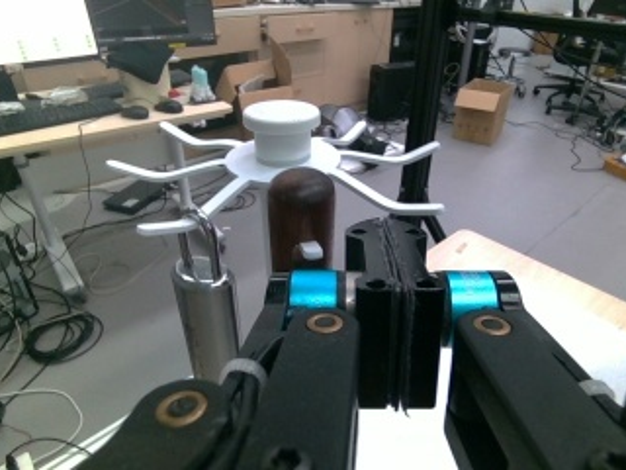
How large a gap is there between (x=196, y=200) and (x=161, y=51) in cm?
90.1

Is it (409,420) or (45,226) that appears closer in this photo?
(409,420)

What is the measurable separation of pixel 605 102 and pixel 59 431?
4343 mm

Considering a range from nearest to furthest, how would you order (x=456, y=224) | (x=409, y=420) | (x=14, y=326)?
(x=409, y=420) → (x=14, y=326) → (x=456, y=224)

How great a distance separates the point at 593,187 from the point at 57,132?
8.966ft

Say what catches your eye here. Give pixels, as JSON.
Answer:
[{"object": "ladle handle", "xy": [302, 216]}]

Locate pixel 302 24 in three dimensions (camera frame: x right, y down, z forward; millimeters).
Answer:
(-68, -1392, 2808)

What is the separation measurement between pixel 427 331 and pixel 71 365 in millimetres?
1596

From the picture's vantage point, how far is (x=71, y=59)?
151.2 cm

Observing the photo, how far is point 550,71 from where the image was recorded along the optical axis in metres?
4.360

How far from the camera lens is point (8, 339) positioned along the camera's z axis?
147.8 cm

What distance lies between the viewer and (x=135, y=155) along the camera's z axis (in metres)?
1.908

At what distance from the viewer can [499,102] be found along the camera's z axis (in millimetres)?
2883

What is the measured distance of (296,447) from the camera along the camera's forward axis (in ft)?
0.159

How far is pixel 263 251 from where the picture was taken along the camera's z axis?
6.264ft

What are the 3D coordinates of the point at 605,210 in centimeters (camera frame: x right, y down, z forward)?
(161.5, -13.5, 223.1)

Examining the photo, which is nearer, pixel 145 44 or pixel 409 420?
pixel 409 420

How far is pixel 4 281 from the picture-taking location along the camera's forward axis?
4.739ft
